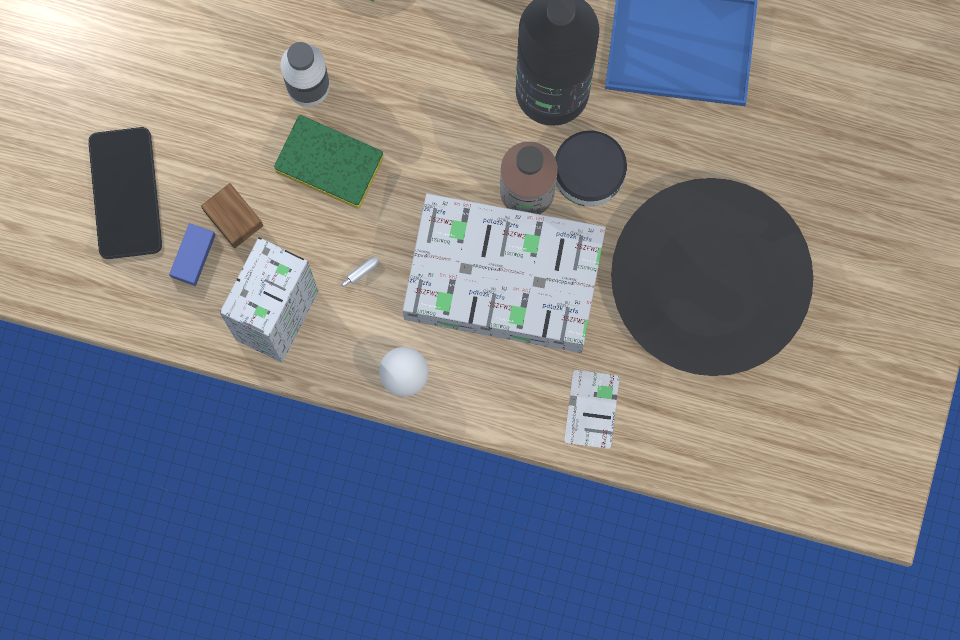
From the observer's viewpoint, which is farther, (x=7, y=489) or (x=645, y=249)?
(x=7, y=489)

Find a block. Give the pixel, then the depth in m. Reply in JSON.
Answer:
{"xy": [192, 254], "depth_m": 2.725}

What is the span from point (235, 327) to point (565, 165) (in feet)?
1.417

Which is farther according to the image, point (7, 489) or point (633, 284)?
point (7, 489)

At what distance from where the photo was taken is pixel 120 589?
130.33 inches

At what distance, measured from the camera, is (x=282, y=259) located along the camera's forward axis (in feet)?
8.413

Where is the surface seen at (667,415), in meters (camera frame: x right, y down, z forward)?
(0.216, 0.110, 2.709)

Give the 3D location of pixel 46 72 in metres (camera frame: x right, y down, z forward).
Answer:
(-0.514, -0.294, 2.785)

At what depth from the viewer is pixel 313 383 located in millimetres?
2716

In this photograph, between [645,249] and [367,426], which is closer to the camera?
[645,249]

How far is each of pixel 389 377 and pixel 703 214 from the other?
1.369ft

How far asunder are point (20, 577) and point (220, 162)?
2.784ft

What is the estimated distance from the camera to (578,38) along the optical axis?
251.8 cm

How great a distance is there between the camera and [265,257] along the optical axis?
2.565 meters

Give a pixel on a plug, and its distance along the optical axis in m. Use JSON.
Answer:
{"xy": [361, 271], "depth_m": 2.729}

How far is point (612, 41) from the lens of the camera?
2.778 metres

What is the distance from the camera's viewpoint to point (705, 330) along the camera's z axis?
272.3cm

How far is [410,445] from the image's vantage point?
10.982 feet

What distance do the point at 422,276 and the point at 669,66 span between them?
0.397 m
